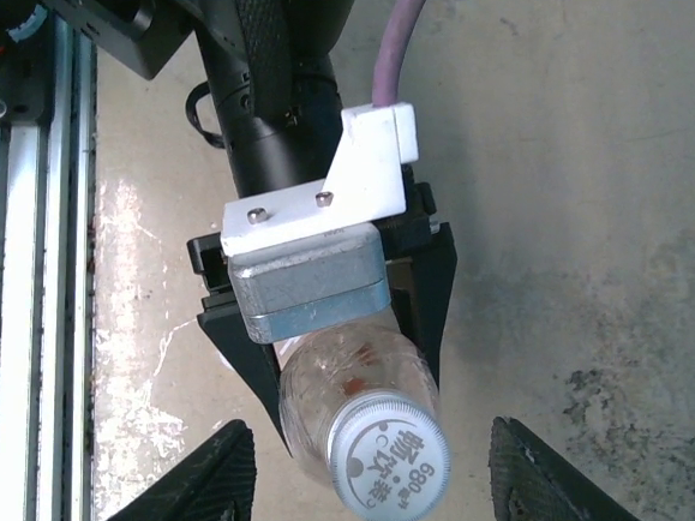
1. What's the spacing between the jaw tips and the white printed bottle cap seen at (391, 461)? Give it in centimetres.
2.1
